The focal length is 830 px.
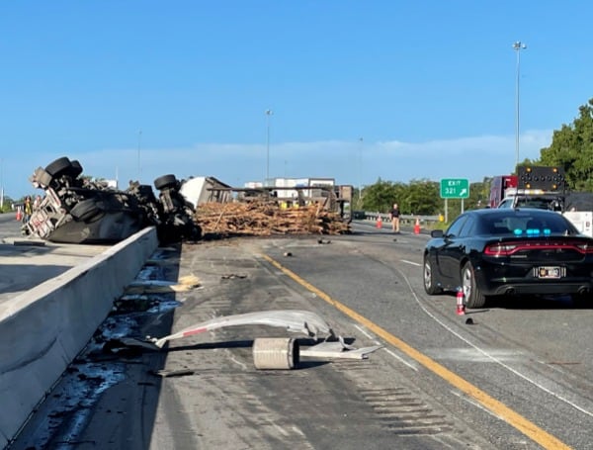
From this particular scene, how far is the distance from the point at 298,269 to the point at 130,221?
1283 cm

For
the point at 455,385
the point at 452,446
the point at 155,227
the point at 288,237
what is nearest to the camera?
the point at 452,446

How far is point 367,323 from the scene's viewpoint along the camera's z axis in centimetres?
1117

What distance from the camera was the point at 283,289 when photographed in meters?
15.9

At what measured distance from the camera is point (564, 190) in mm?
36094

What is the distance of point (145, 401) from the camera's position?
709 centimetres

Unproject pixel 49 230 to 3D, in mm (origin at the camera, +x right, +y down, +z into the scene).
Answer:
(-9096, 219, 30531)

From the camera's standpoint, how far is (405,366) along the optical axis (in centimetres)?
838

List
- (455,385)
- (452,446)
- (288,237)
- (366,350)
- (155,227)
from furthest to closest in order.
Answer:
(288,237) > (155,227) > (366,350) > (455,385) > (452,446)

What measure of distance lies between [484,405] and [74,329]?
15.2 ft

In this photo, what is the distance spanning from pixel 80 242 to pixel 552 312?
21.9m

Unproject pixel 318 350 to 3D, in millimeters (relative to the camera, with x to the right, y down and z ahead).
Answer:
(244, 1377, 9078)

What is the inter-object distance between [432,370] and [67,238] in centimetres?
2445

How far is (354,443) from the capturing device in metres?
5.84

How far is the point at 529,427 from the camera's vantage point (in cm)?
614

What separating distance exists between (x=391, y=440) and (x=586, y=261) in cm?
703

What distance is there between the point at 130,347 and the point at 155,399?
2262 millimetres

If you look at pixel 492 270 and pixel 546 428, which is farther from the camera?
pixel 492 270

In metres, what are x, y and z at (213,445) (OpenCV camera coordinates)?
(-0.58, 1.54, 5.80)

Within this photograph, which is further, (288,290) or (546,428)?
(288,290)

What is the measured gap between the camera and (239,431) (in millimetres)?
6145

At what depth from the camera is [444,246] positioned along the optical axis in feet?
45.6
